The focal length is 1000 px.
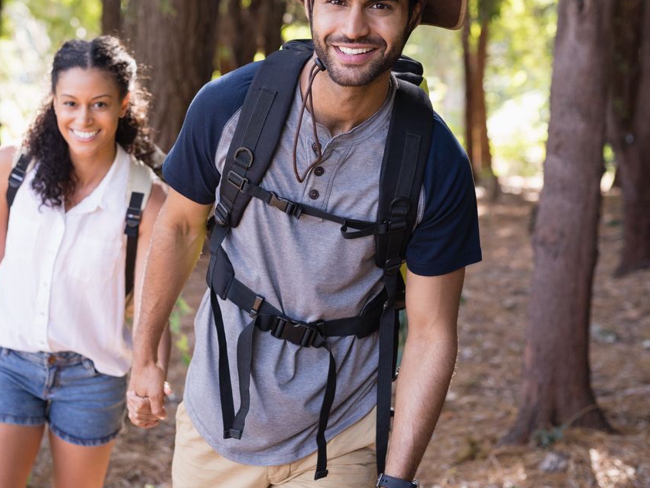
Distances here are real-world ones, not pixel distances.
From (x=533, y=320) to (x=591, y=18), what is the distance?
1599 millimetres

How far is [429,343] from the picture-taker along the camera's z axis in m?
2.51

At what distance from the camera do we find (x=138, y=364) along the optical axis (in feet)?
8.91

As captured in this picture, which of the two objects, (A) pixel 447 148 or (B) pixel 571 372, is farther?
(B) pixel 571 372

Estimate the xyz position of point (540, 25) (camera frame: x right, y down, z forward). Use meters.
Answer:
(3.96, -4.02, 18.62)

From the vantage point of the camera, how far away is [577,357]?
5472mm

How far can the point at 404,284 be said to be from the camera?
2619 millimetres

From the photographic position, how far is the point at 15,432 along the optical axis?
3.07 metres

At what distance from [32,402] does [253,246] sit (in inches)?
43.0

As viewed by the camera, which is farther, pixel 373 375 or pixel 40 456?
pixel 40 456

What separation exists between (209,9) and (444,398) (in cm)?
514

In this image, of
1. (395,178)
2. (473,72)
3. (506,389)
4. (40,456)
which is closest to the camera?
(395,178)

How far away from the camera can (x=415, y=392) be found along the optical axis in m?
2.50

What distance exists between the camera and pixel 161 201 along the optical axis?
3.28m

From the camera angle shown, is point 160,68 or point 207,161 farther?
point 160,68

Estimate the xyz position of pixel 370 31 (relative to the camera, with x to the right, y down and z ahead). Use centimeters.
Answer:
(11, -50, 237)

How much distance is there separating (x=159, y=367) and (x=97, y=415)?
567mm

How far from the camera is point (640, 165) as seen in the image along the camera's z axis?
9923 mm

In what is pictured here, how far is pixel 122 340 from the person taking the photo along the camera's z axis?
318 cm

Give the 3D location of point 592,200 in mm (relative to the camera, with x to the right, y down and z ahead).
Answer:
(1399, -231, 5348)

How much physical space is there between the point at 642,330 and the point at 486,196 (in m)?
7.95

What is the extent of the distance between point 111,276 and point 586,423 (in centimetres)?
330

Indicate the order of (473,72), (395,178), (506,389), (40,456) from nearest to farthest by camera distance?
(395,178) < (40,456) < (506,389) < (473,72)
